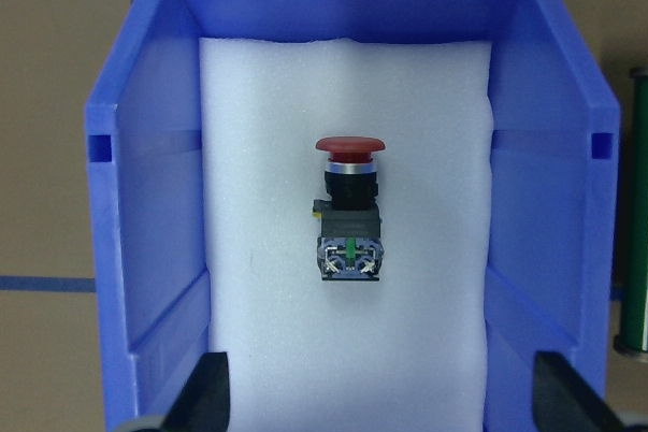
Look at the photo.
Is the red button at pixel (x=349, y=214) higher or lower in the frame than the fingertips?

higher

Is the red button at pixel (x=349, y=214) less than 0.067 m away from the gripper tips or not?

no

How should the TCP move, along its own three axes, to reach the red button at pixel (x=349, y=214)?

0.012 m to the left, then 0.028 m up, then 0.113 m forward

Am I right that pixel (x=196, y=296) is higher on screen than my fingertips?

yes

